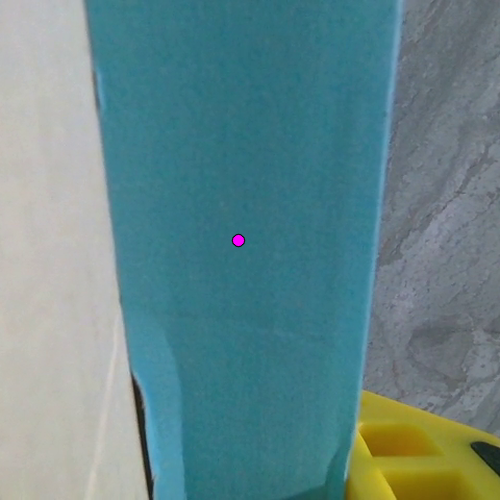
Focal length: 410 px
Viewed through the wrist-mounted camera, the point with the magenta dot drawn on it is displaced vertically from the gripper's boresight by 5 cm up.
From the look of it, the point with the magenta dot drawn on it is 5 cm from the camera.
